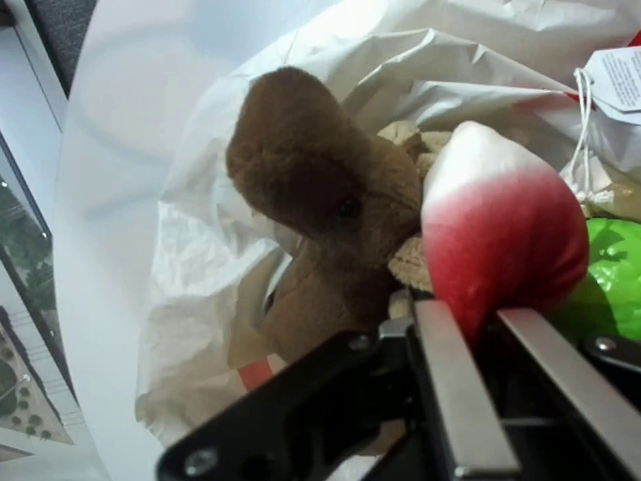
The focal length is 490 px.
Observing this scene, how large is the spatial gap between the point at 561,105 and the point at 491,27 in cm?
4.6

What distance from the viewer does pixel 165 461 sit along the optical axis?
0.255 feet

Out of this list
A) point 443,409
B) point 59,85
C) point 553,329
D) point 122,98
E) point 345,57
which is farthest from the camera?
point 59,85

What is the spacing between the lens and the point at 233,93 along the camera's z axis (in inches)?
10.24

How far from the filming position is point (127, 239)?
34.9 cm

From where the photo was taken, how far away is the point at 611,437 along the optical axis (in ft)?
0.247

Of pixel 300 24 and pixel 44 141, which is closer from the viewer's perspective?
pixel 300 24

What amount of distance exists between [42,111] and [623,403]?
57.53 inches

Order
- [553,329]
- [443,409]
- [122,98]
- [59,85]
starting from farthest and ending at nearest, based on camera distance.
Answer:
[59,85], [122,98], [553,329], [443,409]

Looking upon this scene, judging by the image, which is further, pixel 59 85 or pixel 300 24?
pixel 59 85

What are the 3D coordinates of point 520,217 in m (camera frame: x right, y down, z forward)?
(0.053, -0.006, 0.127)

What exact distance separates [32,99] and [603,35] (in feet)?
4.564

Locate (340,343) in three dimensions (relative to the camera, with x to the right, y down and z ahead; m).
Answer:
(0.005, 0.025, 0.117)

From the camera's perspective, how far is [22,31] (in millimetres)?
1212

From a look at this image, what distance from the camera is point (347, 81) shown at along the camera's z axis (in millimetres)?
230

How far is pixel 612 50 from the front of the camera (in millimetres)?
199

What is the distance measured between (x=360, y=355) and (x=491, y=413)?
3.5 centimetres

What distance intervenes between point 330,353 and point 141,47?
0.821ft

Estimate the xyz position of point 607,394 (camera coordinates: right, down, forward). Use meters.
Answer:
(0.054, 0.029, 0.089)

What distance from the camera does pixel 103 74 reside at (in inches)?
12.06

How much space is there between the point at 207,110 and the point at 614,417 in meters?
0.238

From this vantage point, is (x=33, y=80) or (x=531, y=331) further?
(x=33, y=80)

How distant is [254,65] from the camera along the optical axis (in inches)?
10.16
